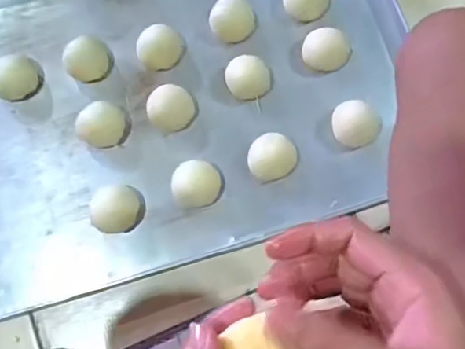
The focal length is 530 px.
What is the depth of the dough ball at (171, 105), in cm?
67.9
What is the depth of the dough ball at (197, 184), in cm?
65.2
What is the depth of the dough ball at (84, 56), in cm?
69.3
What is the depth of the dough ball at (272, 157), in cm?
65.7
